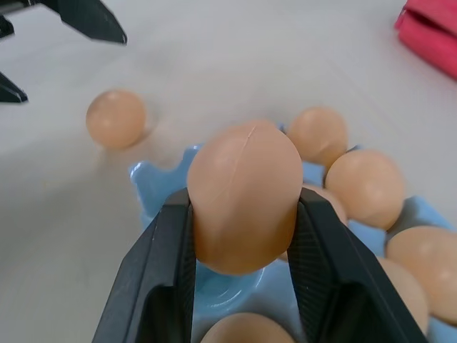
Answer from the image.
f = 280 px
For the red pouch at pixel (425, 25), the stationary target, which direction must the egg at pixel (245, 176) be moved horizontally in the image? Right
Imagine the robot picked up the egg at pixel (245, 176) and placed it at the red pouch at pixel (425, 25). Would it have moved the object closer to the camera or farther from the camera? Farther
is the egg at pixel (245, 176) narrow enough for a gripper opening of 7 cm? Yes
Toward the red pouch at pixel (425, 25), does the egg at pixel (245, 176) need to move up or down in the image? Up
